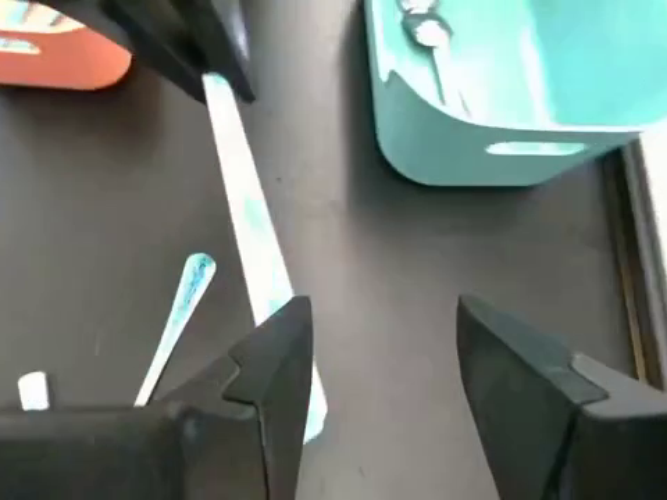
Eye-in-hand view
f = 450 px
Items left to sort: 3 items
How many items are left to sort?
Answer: 3 items
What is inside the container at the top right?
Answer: A shiny silver spoon
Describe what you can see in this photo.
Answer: A dark tabletop holds a teal bin with a shiny spoon in it, and part of an orange container shows at the top left. A long pale strip with teal patches and a shorter teal-tinted handle lie on the surface, near a small white piece. Dark gripper jaws reach in from the bottom, and another dark object touches the long strip at the top.
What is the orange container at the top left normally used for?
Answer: It is normally used for holding or storing small items.
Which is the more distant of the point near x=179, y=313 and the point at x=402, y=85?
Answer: The point near x=179, y=313
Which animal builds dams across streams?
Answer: The beaver
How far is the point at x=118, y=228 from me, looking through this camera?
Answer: Approx. 12.8 inches
